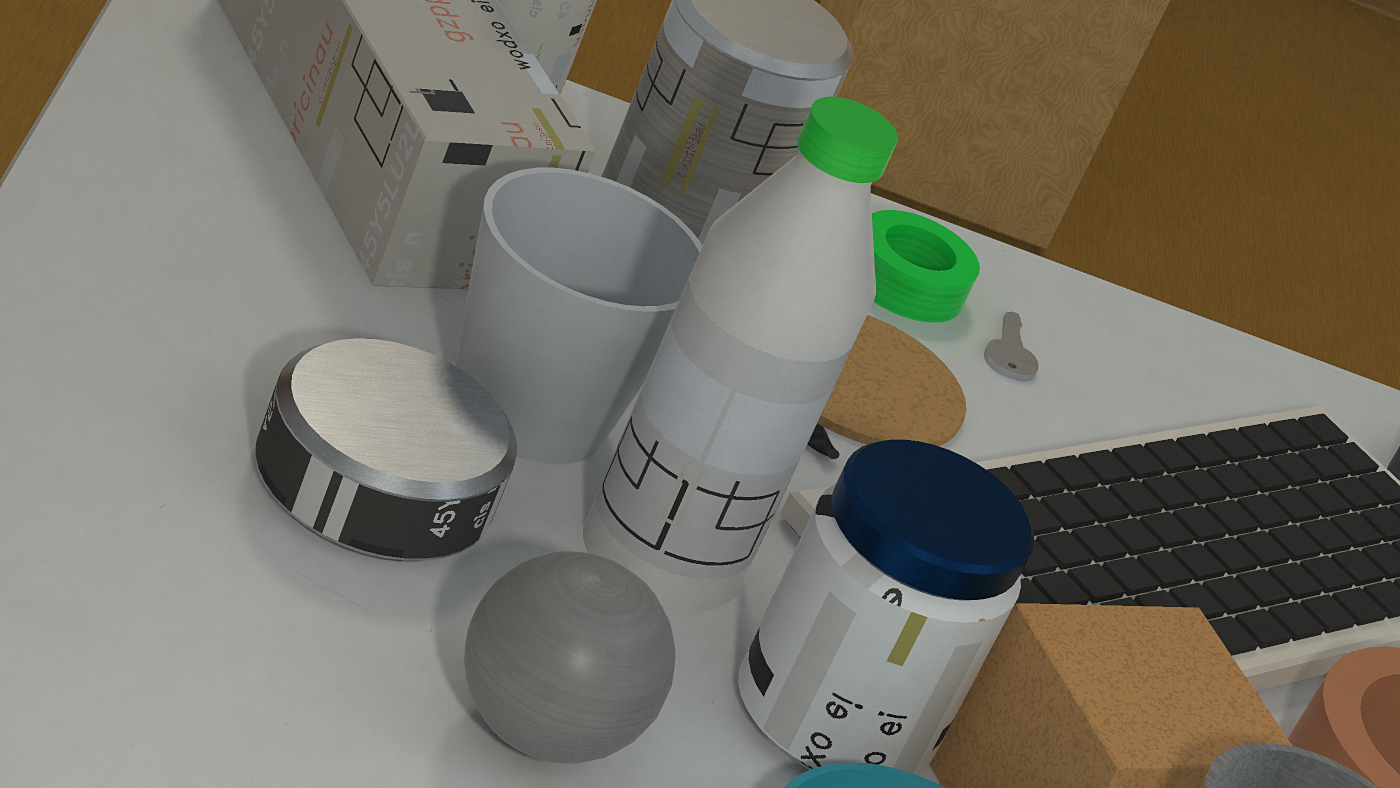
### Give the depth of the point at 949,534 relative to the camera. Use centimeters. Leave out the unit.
103.1

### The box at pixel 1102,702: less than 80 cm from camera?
no

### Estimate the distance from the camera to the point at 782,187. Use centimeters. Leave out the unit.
104.7

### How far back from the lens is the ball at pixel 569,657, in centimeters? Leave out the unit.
98.6

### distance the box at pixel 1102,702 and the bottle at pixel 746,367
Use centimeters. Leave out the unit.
15.9

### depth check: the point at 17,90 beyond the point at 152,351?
yes

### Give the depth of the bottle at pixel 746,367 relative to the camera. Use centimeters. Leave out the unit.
105.9

